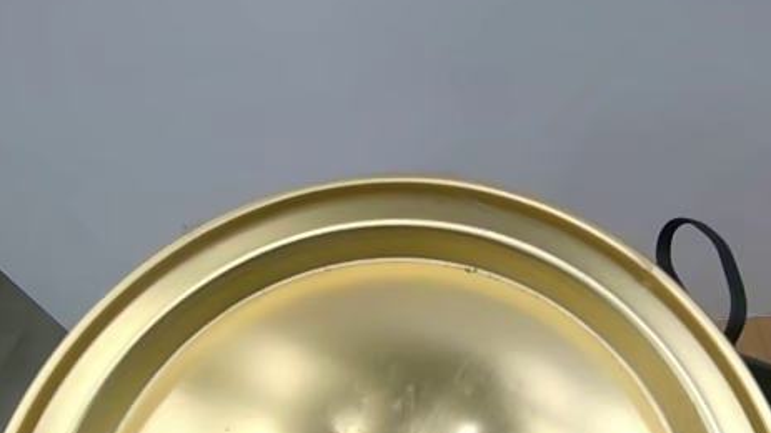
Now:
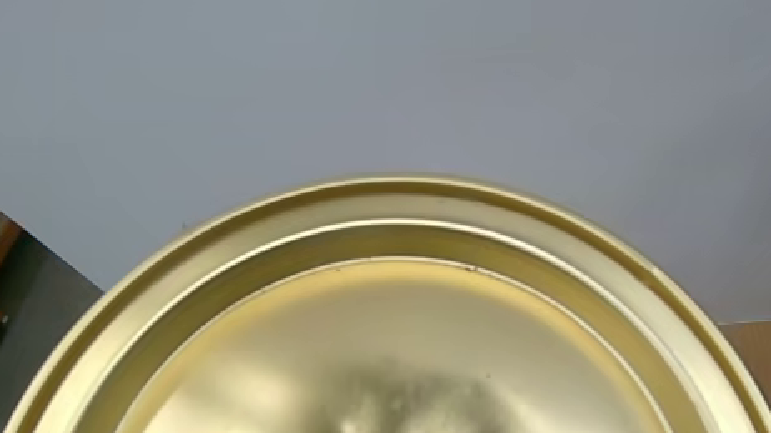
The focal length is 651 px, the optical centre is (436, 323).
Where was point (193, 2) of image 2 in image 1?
[136, 36]
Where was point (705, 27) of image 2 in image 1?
[540, 86]
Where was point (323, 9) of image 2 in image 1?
[245, 50]
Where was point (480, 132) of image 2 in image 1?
[371, 157]
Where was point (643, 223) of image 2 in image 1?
hidden
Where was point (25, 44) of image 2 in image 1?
out of view
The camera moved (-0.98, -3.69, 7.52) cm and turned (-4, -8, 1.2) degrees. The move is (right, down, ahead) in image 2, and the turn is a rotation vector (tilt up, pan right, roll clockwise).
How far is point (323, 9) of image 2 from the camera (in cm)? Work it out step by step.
Same point in image 1: (245, 50)
Lens distortion: small
With the camera's turn undone = (245, 50) rotated by (4, 8, -1.2) degrees = (330, 8)
Disparity in x = 330 - 323 = 7 px, too small to triangulate
Depth ≈ 30.0 cm
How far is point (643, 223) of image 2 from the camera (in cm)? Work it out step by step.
Same point in image 1: hidden, so can't triangulate
Depth ≈ 40.5 cm
